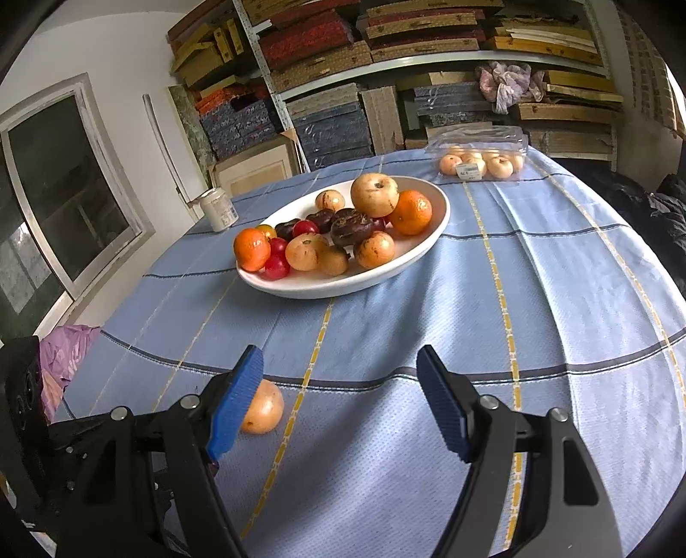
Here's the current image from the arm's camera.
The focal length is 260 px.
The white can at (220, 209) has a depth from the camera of 50.1 centimetres.
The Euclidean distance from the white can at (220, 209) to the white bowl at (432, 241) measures 45.3 centimetres.
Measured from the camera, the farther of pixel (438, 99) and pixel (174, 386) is pixel (438, 99).
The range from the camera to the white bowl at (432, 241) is 21.5 centimetres.
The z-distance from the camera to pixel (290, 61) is 95.5 centimetres.
